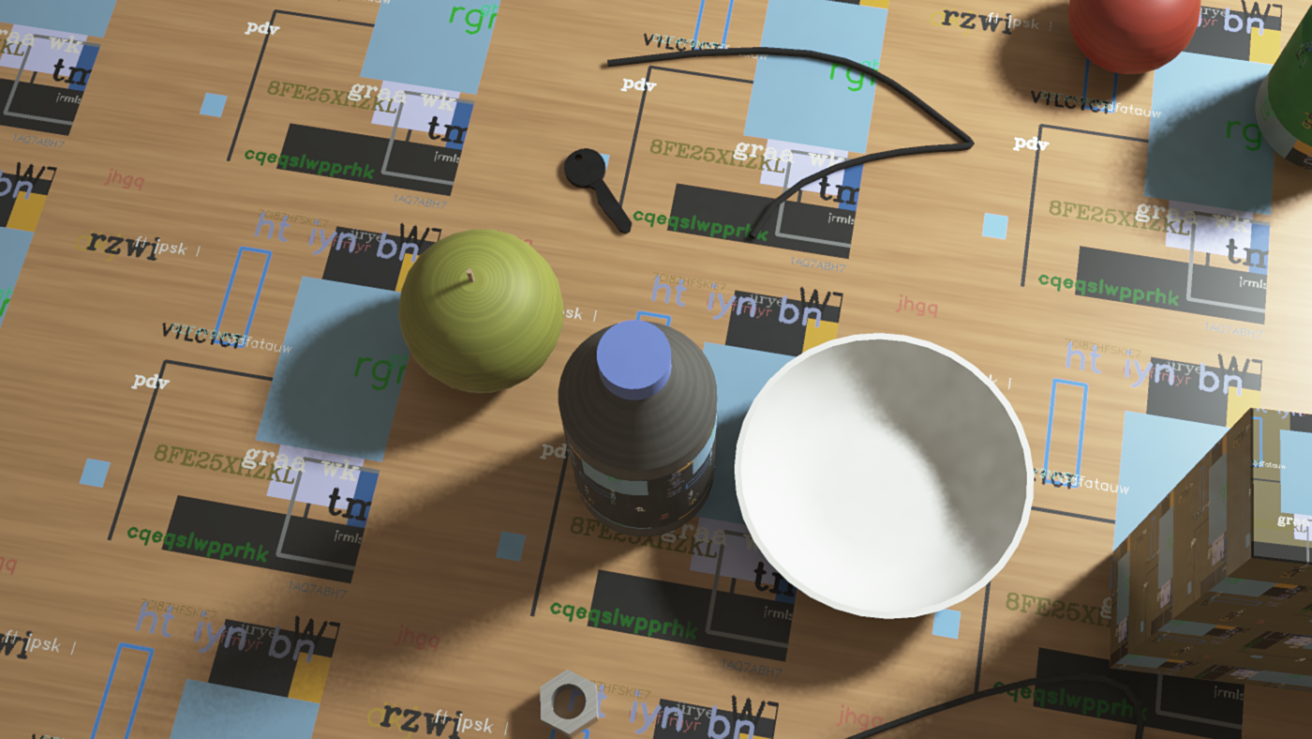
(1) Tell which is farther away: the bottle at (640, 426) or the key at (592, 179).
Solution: The key
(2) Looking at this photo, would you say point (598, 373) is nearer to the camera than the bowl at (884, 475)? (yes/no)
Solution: Yes
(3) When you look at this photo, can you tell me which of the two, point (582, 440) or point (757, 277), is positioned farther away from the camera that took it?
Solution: Point (757, 277)
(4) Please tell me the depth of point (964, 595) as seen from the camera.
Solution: 73.1cm
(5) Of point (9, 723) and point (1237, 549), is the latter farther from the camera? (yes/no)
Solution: No
